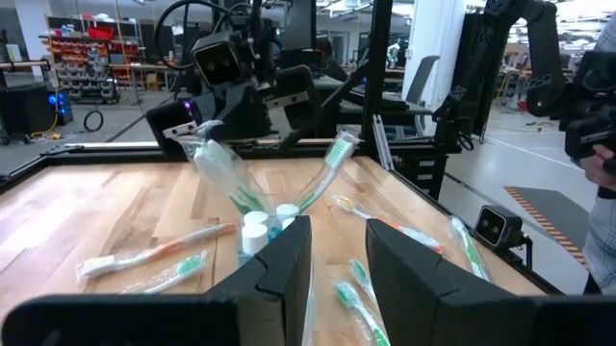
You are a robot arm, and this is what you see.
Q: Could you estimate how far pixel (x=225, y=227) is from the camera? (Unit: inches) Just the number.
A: 17.8
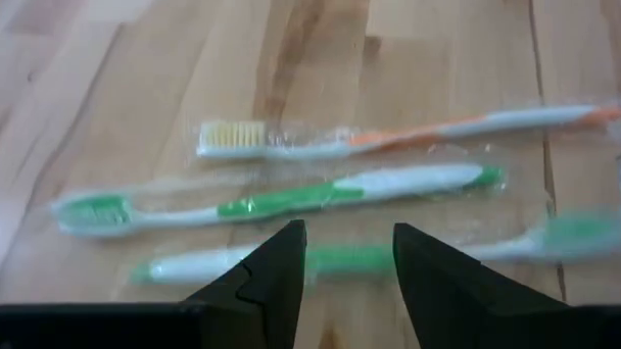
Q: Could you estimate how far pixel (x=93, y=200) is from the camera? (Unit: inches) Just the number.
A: 6.3
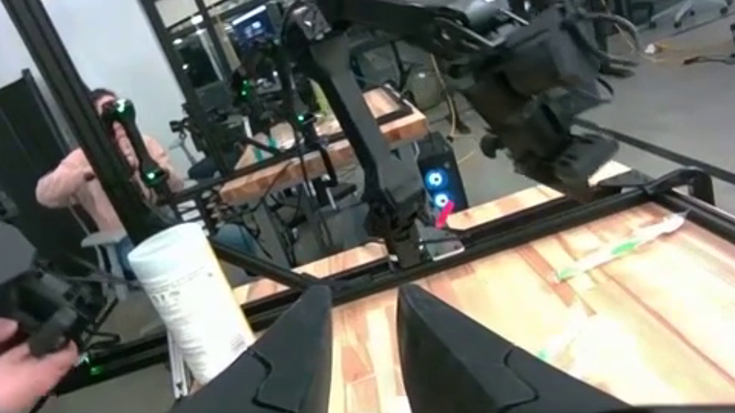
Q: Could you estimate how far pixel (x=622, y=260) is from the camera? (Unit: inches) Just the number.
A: 25.6
